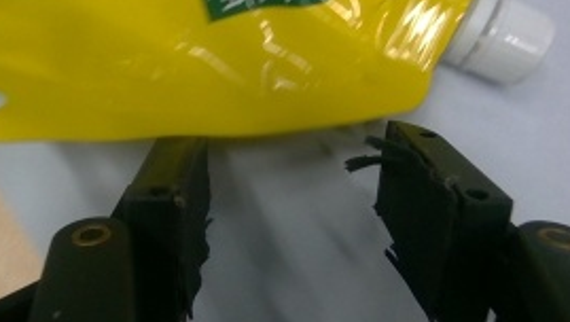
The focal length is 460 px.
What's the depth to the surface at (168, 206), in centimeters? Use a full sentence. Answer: The range from the camera to the surface at (168, 206) is 7.1 centimeters.
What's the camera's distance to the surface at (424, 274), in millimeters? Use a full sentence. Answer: The camera sees the surface at (424, 274) at a depth of 82 millimeters.
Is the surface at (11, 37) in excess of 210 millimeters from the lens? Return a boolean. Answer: false
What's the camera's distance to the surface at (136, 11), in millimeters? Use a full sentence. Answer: Relative to the camera, the surface at (136, 11) sits at a depth of 98 millimeters.
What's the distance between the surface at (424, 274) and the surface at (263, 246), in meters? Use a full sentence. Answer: In the real scene, the surface at (424, 274) and the surface at (263, 246) are separated by 0.048 meters, point to point.
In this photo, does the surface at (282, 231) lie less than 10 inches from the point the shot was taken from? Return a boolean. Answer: true
